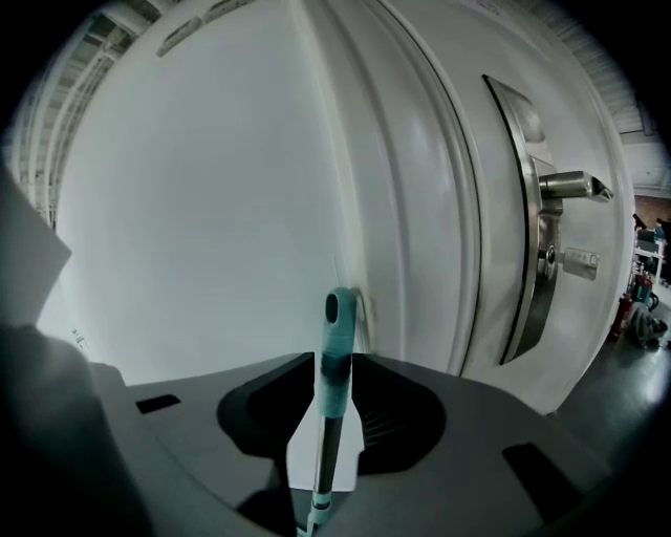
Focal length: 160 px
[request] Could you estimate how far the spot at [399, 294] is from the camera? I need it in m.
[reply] It's roughly 0.109 meters from the lens.
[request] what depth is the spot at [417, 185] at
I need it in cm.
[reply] Roughly 8.8 centimeters from the viewpoint.
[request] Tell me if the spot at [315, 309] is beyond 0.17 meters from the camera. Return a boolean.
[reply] false
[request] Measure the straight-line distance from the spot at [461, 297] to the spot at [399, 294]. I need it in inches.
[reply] Straight line: 2.4 inches.
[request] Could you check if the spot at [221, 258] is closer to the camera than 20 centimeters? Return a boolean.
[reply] true
